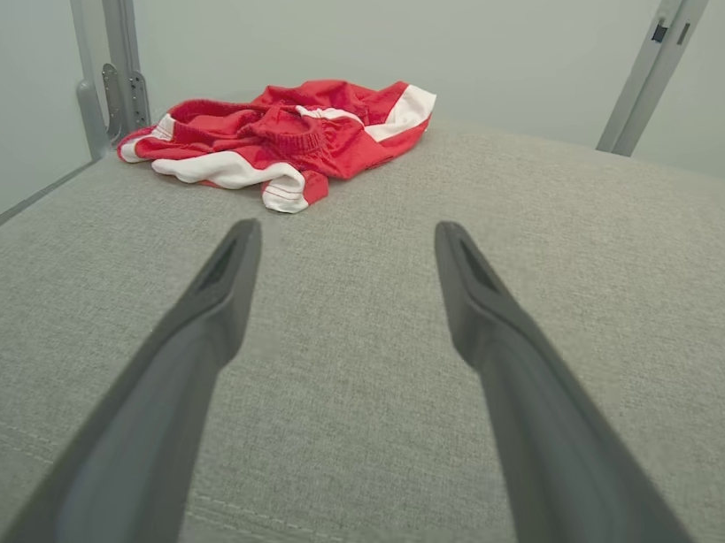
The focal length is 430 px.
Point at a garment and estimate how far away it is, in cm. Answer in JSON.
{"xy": [319, 131], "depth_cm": 35.7}
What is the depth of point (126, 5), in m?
0.864
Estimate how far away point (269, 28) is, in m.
0.843
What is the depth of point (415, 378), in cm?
22.8
